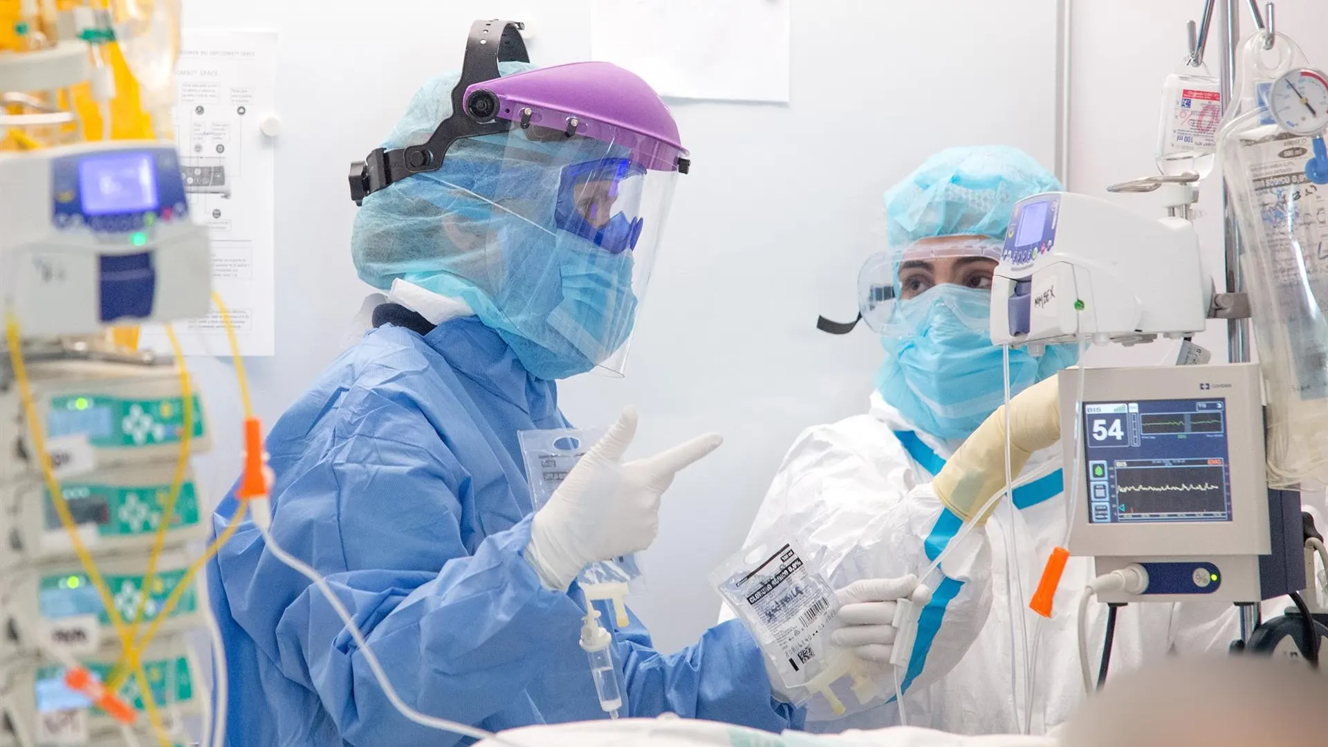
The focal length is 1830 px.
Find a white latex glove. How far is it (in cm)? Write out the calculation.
Location: (606, 504)
Endpoints: (535, 570), (717, 434)
Span in the image = sqrt((717 - 535)^2 + (570 - 434)^2) = 227 px
Physical span ≈ 17.6 cm
Depth = focal length * physical span / span in the image = 1830 * 17.6 / 227 = 141.9 cm
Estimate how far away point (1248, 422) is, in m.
1.448
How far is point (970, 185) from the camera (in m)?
1.962
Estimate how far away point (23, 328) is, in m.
1.069
